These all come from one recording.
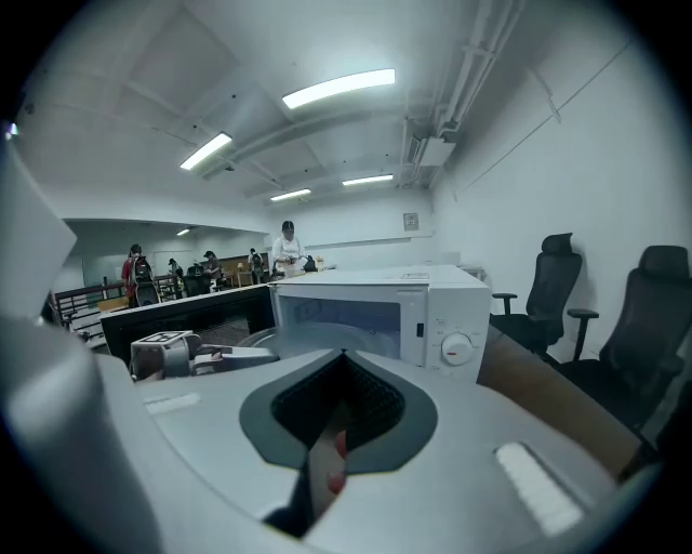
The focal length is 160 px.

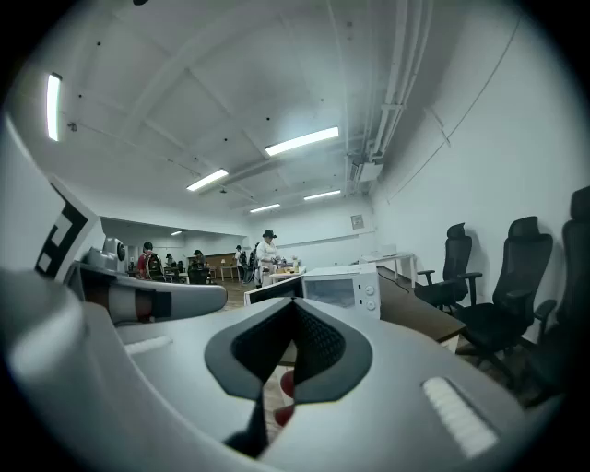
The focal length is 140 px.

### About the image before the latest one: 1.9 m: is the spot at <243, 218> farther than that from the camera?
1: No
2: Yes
2: Yes

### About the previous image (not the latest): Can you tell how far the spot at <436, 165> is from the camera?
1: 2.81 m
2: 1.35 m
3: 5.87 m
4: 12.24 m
1: 2.81 m

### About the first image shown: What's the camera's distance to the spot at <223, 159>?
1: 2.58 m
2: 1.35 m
1: 2.58 m

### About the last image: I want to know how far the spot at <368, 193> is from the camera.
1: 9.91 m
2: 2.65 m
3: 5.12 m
3: 5.12 m

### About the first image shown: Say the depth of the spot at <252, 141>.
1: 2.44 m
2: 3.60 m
1: 2.44 m

